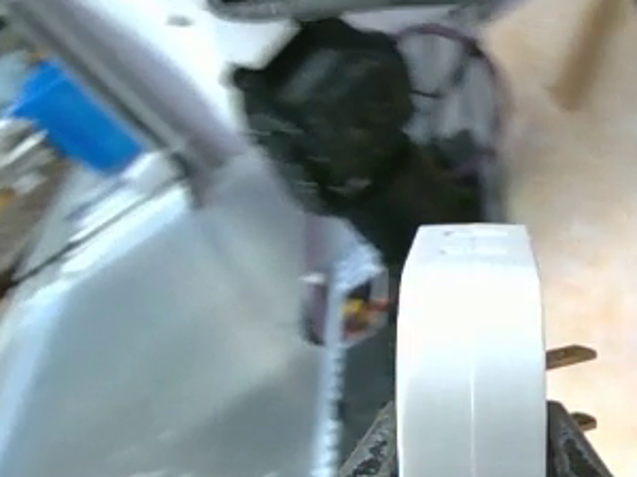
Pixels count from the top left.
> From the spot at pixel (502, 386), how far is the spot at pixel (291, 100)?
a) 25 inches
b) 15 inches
b) 15 inches
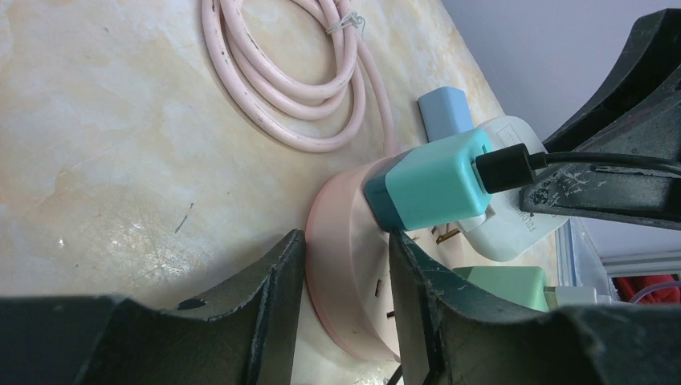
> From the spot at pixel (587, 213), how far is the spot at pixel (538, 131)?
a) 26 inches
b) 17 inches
b) 17 inches
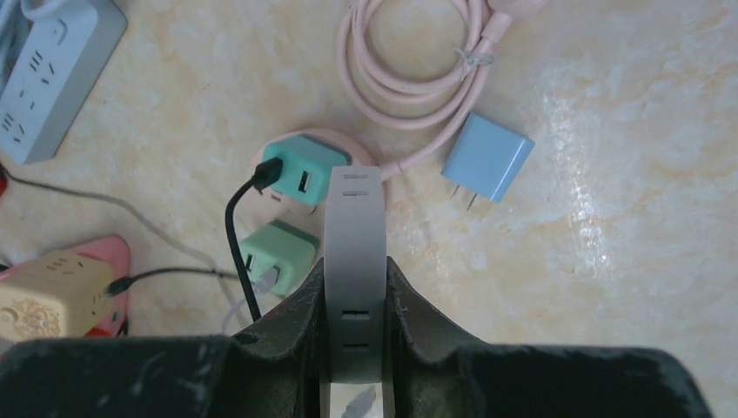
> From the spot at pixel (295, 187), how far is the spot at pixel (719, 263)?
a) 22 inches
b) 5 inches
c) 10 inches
c) 10 inches
